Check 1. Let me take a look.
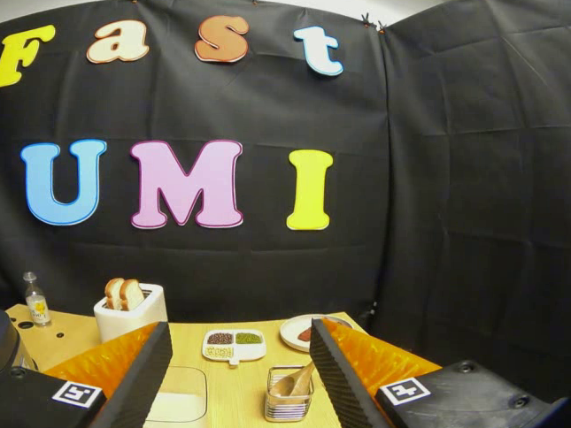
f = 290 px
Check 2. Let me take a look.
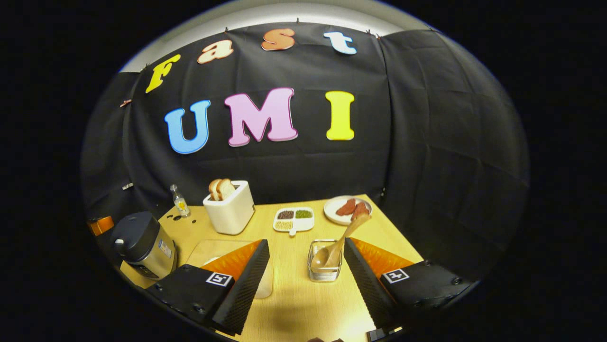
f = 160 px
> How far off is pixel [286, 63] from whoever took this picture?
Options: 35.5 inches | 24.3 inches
24.3 inches
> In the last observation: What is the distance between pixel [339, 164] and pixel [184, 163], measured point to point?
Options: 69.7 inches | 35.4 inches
35.4 inches
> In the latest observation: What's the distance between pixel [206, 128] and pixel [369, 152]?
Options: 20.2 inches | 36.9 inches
36.9 inches
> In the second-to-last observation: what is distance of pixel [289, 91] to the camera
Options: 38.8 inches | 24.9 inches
38.8 inches
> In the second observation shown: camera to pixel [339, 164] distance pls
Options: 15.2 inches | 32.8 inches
32.8 inches
